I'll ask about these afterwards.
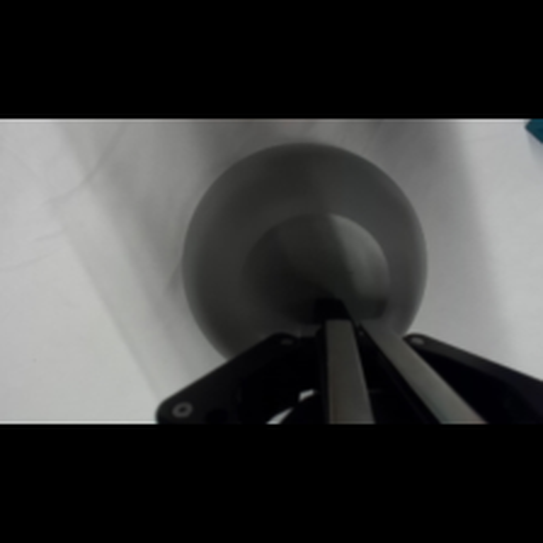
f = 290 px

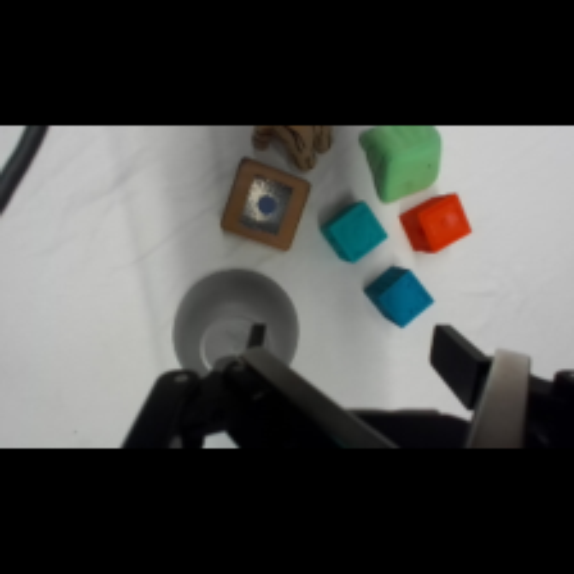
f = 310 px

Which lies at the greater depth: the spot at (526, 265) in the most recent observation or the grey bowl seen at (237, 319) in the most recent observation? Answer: spot at (526, 265) in the most recent observation
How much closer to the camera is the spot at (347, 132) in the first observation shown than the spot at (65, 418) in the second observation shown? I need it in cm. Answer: 22.3
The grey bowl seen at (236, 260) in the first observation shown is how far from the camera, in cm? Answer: 17.3
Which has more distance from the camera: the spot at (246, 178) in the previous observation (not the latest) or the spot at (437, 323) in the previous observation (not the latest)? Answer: spot at (437, 323) in the previous observation (not the latest)
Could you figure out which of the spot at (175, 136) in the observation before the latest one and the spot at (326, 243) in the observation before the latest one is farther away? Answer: spot at (175, 136) in the observation before the latest one
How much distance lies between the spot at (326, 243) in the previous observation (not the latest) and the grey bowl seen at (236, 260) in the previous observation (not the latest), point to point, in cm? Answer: 5.3
